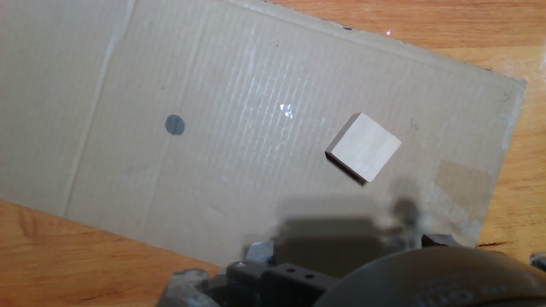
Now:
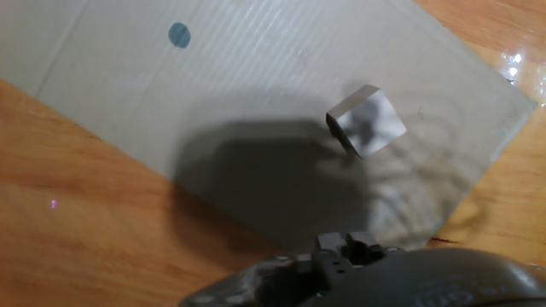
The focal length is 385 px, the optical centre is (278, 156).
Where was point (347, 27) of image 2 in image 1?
[318, 72]
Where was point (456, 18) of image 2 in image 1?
[414, 32]
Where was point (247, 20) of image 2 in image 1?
[229, 94]
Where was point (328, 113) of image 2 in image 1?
[326, 151]
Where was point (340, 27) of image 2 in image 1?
[311, 74]
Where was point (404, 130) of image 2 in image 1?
[400, 143]
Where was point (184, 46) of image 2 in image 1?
[181, 133]
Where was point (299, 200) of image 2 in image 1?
[328, 244]
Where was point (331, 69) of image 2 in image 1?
[315, 112]
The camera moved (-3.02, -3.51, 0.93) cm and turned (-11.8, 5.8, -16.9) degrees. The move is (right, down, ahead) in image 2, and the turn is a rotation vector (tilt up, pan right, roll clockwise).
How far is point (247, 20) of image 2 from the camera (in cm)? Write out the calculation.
In image 1: (229, 94)
Lens distortion: small
With the camera's turn undone = (229, 94) rotated by (11.8, -5.8, 16.9) degrees = (219, -11)
Parallax in y = -11 - 20 = -31 px
Pixels from centre = -11 - 156 = -167 px
Depth = (focal length × move down - pixels from centre × move ahead) / parallax = (385 × (-3.51) - (-167) × 0.93) / (-31) = (-1351.35 - (-155.31)) / (-31) = -1196.04 / (-31) = 38.6 cm
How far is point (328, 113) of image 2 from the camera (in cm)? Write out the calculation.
In image 1: (326, 151)
Lens distortion: small
With the camera's turn undone = (326, 151) rotated by (11.8, -5.8, 16.9) degrees = (299, 81)
Parallax in y = 81 - 113 = -32 px
Pixels from centre = 81 - 156 = -75 px
Depth = (focal length × move down - pixels from centre × move ahead) / parallax = (385 × (-3.51) - (-75) × 0.93) / (-32) = (-1351.35 - (-69.75)) / (-32) = -1281.6 / (-32) = 40.0 cm
